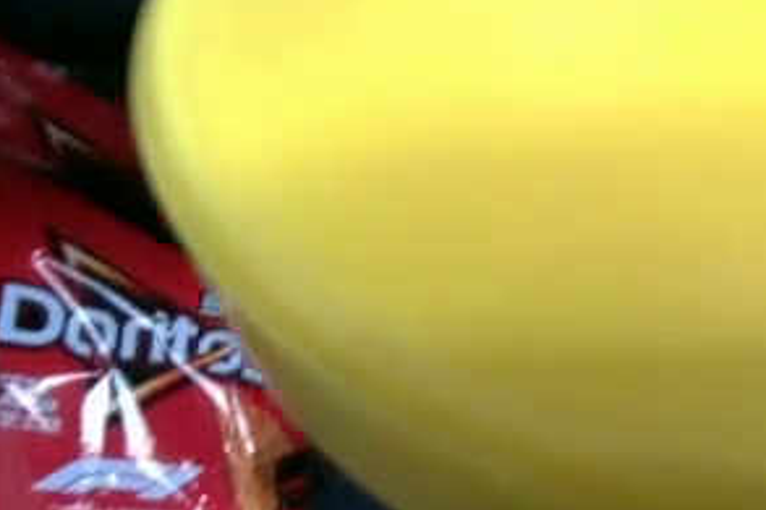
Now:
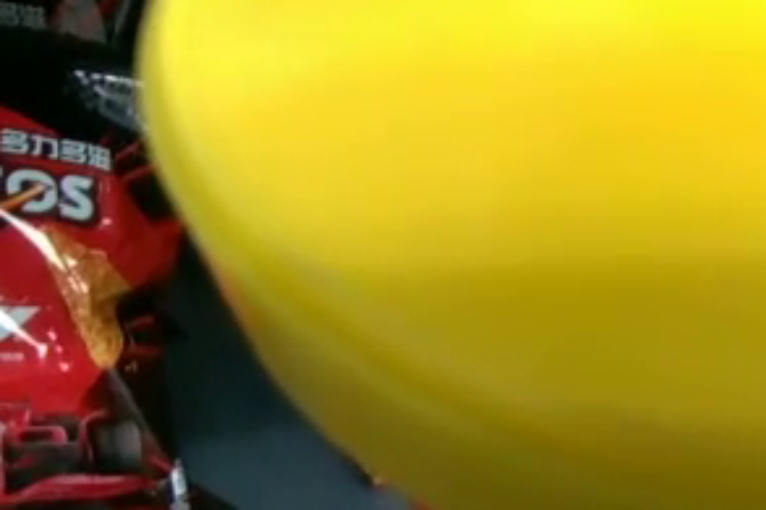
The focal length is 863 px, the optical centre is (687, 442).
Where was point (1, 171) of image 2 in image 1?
[197, 331]
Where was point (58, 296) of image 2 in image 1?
[224, 457]
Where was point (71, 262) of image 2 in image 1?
[244, 424]
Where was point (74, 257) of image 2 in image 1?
[247, 419]
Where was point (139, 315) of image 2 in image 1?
[293, 477]
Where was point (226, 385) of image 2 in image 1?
out of view
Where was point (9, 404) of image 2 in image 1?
out of view
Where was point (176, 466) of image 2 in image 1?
out of view
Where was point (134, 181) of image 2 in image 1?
hidden
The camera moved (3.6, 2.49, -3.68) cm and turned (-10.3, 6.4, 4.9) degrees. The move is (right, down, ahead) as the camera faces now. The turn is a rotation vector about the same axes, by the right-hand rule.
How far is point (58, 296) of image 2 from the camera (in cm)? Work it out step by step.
Same point in image 1: (224, 457)
Lens distortion: small
With the camera's turn undone = (224, 457) rotated by (10.3, -6.4, -4.9) degrees = (83, 344)
Parallax in y = 344 - 296 = 48 px
Pixels from centre = 344 - 442 = -98 px
Depth = (focal length × move down - pixels from centre × move ahead) / parallax = (863 × 2.49 - (-98) × (-3.68)) / 48 = (2148.87 - 360.64) / 48 = 1788.23 / 48 = 37.3 cm
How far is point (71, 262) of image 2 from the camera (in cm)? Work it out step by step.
Same point in image 1: (244, 424)
Lens distortion: small
With the camera's turn undone = (244, 424) rotated by (10.3, -6.4, -4.9) degrees = (98, 306)
Parallax in y = 306 - 262 = 44 px
Pixels from centre = 306 - 442 = -136 px
Depth = (focal length × move down - pixels from centre × move ahead) / parallax = (863 × 2.49 - (-136) × (-3.68)) / 44 = (2148.87 - 500.48) / 44 = 1648.39 / 44 = 37.5 cm
